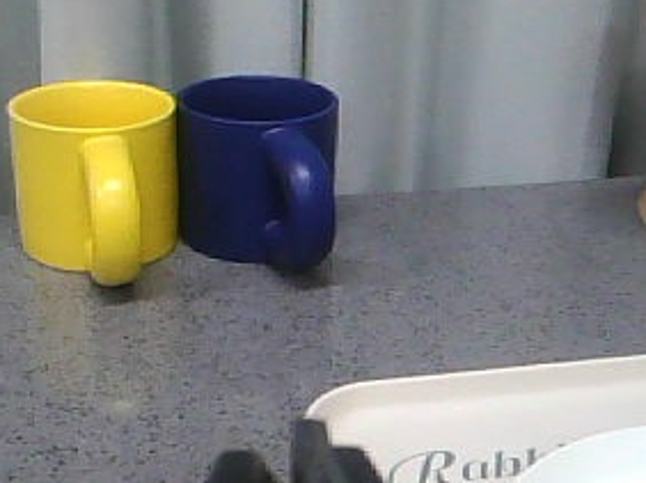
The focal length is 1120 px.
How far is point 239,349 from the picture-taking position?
52.4 centimetres

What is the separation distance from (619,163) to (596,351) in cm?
25.6

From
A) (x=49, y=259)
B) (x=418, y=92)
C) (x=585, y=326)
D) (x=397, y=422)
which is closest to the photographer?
(x=397, y=422)

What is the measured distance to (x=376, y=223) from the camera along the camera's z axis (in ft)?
2.182

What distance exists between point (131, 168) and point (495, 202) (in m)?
0.247

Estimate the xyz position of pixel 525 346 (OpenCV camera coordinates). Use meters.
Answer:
(0.096, 0.050, 0.534)

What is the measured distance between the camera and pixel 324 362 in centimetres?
51.6

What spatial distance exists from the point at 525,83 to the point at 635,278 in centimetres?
15.9

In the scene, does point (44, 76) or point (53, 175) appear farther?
point (44, 76)

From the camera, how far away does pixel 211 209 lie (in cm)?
60.5

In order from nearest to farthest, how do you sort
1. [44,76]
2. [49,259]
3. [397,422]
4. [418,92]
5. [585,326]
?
[397,422] < [585,326] < [49,259] < [44,76] < [418,92]

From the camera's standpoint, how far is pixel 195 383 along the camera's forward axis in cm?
49.6

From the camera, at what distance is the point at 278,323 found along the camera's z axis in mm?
549

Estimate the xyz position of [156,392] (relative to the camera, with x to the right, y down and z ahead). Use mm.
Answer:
(-73, 66, 487)

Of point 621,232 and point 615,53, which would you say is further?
point 615,53

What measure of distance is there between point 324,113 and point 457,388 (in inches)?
7.21

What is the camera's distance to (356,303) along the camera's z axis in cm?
57.2

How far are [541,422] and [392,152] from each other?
0.277 metres

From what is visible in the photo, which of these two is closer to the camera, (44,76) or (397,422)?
(397,422)

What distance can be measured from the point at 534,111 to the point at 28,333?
1.147ft

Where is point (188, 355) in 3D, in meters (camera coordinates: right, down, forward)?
(-0.062, 0.053, 0.516)

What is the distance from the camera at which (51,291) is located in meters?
0.573

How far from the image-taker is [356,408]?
470 millimetres
